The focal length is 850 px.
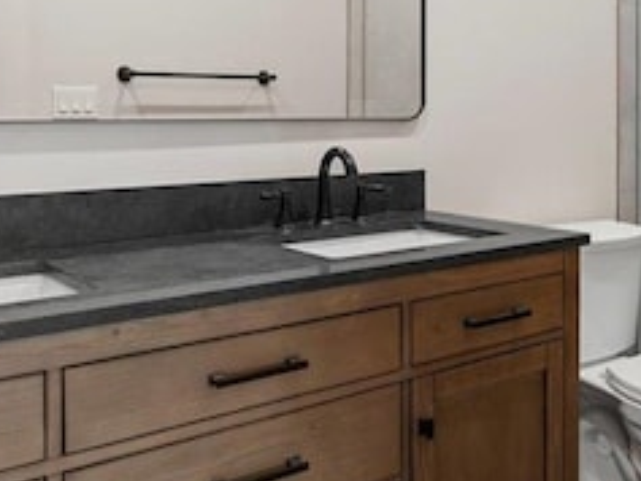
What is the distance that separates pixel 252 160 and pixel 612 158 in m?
1.33

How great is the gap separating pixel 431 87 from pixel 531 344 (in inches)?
32.2

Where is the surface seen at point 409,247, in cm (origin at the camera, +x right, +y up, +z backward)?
(21, -1, -192)

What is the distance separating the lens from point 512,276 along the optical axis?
1.76 m

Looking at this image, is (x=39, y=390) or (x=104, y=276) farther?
(x=104, y=276)

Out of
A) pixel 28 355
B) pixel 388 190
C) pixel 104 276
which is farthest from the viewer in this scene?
pixel 388 190

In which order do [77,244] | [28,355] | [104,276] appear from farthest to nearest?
1. [77,244]
2. [104,276]
3. [28,355]

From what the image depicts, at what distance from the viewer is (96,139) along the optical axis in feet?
6.16

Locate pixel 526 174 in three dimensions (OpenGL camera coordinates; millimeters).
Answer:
(628, 202, -2535)

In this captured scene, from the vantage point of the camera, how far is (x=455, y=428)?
1721mm

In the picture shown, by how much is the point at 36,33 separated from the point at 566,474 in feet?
4.81

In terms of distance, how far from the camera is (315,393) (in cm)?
154

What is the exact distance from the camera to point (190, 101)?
1.98 metres

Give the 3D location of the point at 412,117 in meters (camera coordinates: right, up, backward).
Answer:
(0.25, 0.33, -2.26)

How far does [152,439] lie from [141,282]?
0.83 ft

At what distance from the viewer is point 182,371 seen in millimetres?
1405

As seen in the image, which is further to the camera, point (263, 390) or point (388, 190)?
point (388, 190)

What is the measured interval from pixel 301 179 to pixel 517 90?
0.78m

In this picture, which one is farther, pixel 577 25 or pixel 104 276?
pixel 577 25

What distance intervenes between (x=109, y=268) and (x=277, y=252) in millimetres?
321

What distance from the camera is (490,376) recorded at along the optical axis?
1754 mm

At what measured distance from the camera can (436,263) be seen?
165 cm

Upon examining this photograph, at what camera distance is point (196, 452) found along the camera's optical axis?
143 cm
